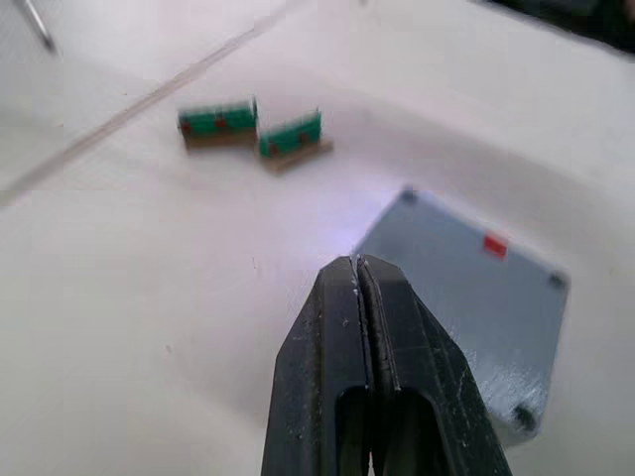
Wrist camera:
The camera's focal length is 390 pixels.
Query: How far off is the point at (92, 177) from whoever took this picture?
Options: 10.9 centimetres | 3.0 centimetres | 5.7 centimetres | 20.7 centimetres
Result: 20.7 centimetres
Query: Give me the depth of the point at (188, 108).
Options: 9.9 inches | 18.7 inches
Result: 9.9 inches
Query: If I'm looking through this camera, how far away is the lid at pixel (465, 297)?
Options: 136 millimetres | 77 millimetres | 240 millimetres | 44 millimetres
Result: 136 millimetres
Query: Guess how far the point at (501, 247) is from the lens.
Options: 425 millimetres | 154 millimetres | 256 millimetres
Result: 154 millimetres
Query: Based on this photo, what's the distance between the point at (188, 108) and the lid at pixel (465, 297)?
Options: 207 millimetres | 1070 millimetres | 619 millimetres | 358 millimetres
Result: 207 millimetres
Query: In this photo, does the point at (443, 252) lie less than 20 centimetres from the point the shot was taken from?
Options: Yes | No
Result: Yes
